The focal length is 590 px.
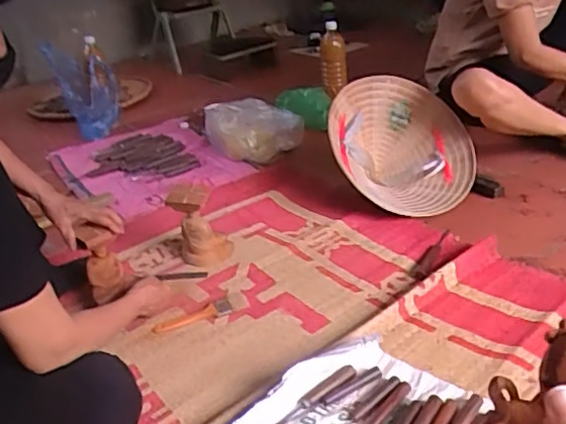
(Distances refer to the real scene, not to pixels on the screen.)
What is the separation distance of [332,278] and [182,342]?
1.098 feet

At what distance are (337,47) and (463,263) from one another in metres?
0.83

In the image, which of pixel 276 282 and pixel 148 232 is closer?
pixel 276 282

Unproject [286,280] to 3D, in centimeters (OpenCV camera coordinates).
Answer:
(0.7, 14.0, 120.4)

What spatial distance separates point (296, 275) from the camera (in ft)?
4.01

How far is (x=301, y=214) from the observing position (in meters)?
1.42

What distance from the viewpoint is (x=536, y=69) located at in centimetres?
150.2

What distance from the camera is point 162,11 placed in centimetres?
228.5

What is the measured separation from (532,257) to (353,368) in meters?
0.53

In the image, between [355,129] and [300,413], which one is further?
[355,129]

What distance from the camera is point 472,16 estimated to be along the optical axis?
63.75 inches

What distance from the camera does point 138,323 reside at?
1097 millimetres

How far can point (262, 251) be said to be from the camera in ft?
4.28

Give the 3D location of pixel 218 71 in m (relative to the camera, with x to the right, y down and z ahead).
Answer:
(-0.243, -0.533, 2.221)

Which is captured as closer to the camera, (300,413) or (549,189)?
(300,413)

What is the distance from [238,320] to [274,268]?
0.616ft

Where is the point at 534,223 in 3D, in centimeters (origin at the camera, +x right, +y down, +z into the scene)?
(56.5, 2.6, 132.2)

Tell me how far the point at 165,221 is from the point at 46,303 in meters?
0.56

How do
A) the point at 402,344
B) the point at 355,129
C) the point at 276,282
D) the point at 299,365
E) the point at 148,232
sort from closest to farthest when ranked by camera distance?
the point at 299,365
the point at 402,344
the point at 276,282
the point at 148,232
the point at 355,129

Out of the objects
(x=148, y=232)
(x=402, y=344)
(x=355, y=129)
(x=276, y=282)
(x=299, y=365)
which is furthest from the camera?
(x=355, y=129)

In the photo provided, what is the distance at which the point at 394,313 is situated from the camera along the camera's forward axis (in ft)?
3.49

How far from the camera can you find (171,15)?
2.31 m

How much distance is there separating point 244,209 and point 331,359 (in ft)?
1.80
